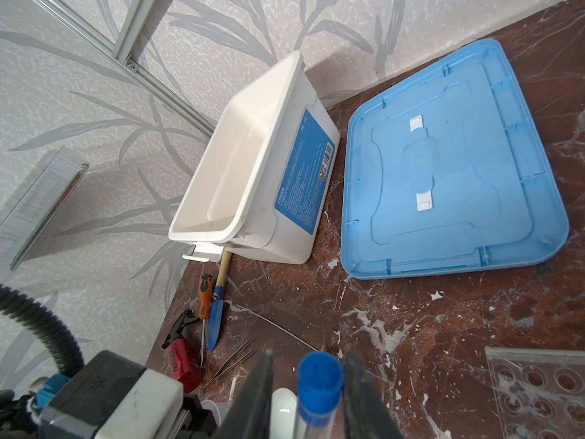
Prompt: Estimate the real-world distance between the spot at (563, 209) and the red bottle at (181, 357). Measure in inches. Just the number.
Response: 24.5

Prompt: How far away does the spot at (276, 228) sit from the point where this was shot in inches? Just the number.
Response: 14.5

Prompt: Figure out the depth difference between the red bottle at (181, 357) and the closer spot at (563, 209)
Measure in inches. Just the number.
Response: 11.5

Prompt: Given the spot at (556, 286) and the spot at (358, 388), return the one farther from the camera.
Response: spot at (556, 286)

